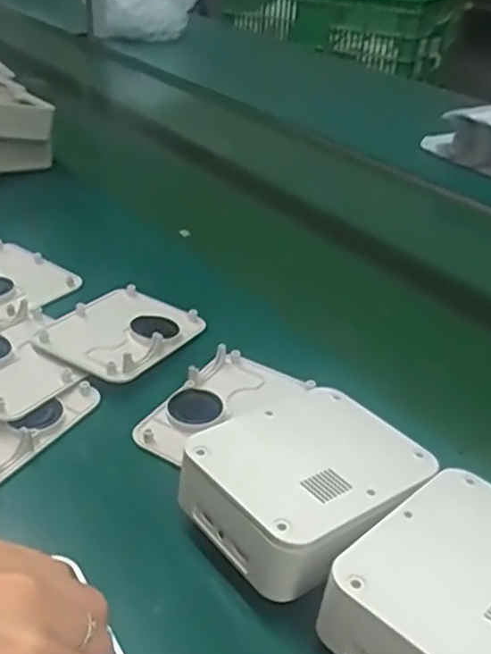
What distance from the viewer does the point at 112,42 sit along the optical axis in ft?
5.200

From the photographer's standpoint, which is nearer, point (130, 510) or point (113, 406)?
point (130, 510)

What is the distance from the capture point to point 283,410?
1.380 ft

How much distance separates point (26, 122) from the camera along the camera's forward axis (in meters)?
0.803

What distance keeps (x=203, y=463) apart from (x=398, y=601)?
0.405ft

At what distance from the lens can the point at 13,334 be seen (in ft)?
1.753

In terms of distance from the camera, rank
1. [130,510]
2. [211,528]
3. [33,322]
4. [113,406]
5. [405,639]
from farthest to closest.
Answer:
1. [33,322]
2. [113,406]
3. [130,510]
4. [211,528]
5. [405,639]

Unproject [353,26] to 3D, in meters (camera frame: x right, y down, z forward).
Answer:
(0.320, -0.899, 2.098)

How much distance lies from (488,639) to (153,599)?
0.170m

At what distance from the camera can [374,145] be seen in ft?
6.917

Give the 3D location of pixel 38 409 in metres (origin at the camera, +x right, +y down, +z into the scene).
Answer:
(-0.146, 0.058, 0.465)

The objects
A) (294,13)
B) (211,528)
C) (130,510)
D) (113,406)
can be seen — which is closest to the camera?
(211,528)

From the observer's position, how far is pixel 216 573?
1.213 feet

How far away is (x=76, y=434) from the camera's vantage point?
1.531ft

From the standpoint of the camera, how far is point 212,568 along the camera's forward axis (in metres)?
0.372

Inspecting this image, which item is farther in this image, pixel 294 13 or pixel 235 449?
pixel 294 13

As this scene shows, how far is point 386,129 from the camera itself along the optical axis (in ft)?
6.872

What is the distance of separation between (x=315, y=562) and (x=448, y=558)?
64 mm

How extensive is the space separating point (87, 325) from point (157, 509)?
200mm

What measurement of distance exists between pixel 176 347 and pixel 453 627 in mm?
314

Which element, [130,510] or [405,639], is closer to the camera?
[405,639]

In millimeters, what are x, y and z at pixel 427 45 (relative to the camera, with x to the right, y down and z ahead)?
(523, -812, 2031)

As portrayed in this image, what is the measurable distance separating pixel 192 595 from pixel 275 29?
6.889 ft
